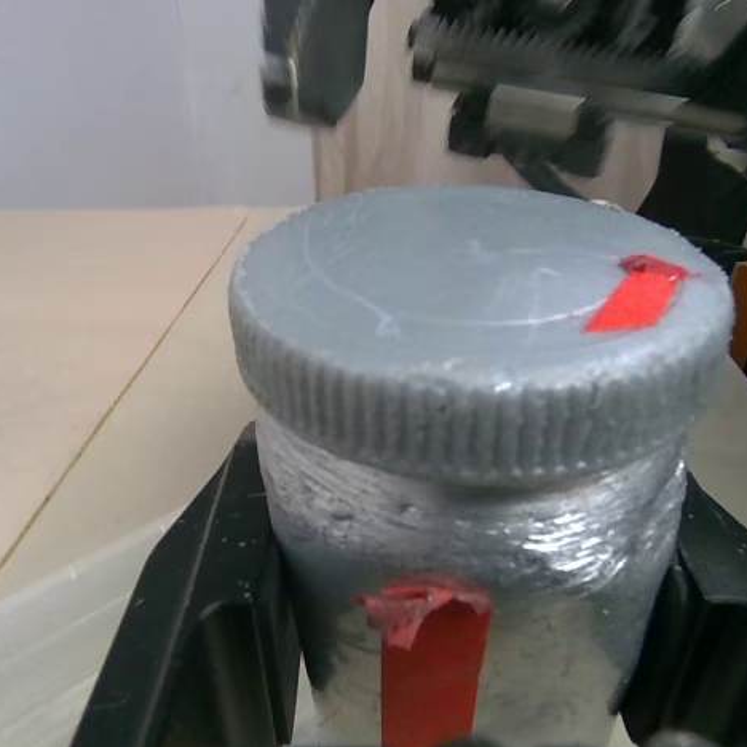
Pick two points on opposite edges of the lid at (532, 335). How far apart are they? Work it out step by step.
Actual size: about 4.3 cm
Endpoints: (233, 335), (727, 335)
Apparent size = 727 - 233 = 494 px
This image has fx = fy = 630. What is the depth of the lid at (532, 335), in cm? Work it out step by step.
Distance from the camera = focal length * actual size / apparent size = 630 * 4.3 / 494 = 5.5 cm
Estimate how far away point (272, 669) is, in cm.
6.4
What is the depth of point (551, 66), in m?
0.101
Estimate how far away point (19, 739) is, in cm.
20.4
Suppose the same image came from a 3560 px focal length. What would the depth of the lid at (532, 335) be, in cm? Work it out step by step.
Distance from the camera = focal length * actual size / apparent size = 3560 * 4.3 / 494 = 31.0 cm
